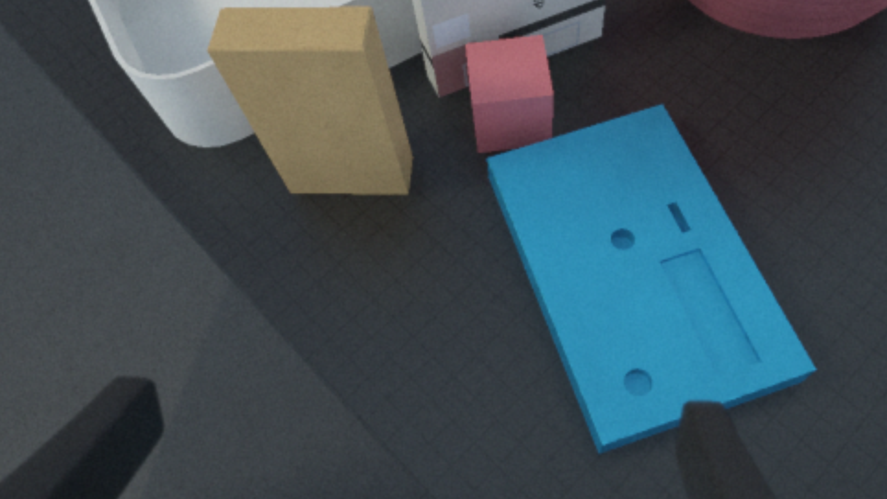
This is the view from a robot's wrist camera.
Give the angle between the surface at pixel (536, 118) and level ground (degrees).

90

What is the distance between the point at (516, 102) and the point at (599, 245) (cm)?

7.5

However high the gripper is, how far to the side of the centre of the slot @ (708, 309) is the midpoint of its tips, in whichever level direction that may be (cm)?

12.1

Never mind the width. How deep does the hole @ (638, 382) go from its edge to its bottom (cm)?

0.6

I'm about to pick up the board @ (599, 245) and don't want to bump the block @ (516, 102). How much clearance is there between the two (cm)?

0.8

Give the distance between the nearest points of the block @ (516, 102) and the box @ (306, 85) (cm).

3.2

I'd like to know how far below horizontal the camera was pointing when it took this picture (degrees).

61

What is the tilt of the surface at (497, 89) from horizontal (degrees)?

0

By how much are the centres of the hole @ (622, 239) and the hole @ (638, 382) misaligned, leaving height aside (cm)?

6.3

